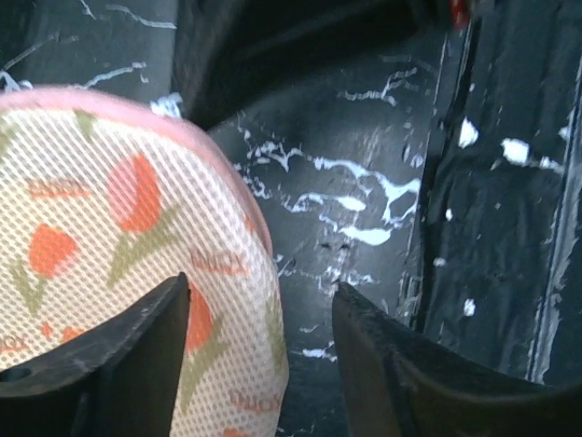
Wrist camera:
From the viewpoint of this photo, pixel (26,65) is nine inches away.
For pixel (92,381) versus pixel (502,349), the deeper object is pixel (502,349).
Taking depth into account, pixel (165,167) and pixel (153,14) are six inches apart.
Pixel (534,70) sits eleven inches from the camera.
